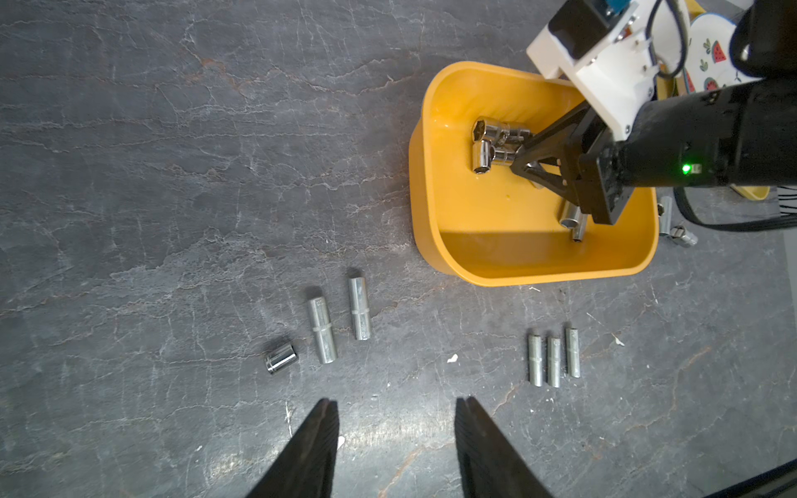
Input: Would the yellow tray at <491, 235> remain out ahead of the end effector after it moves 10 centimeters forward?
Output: Yes
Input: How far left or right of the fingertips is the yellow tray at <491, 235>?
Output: 9.7 centimeters to the right
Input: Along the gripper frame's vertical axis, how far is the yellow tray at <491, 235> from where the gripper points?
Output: 2.6 centimeters down
